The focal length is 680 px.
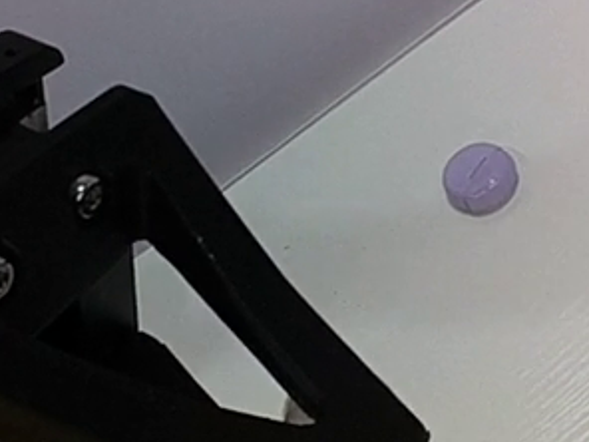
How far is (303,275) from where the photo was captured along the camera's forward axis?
49.9 centimetres

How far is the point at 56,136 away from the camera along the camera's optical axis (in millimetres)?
105

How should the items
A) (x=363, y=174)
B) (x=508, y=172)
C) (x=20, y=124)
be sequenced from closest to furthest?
(x=20, y=124) < (x=508, y=172) < (x=363, y=174)

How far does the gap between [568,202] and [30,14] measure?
427mm

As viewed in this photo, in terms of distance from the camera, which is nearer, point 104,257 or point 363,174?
point 104,257

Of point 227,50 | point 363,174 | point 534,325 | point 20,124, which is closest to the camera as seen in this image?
point 20,124

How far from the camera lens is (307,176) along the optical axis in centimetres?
55.7

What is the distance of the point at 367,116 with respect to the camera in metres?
0.560

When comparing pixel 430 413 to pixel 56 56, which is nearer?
pixel 56 56

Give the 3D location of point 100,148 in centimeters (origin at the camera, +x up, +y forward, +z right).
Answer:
(1.2, 10.8, -3.2)

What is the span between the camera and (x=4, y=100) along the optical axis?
109 millimetres

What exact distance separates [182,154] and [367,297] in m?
0.356

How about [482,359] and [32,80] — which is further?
[482,359]

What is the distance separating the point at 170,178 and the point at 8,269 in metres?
0.031

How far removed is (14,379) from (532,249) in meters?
0.376

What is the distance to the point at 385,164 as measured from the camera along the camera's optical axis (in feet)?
1.701

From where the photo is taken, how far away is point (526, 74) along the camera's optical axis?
1.610 feet

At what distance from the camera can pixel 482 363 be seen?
38.6 centimetres

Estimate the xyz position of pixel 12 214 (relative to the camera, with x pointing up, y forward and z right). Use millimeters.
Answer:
(1, 95, -42)

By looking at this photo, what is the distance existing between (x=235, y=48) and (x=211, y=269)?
0.514 m

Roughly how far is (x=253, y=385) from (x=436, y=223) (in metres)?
0.168

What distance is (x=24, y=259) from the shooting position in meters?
0.096

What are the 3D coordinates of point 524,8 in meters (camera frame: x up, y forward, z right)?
(0.176, 0.531, 0.195)
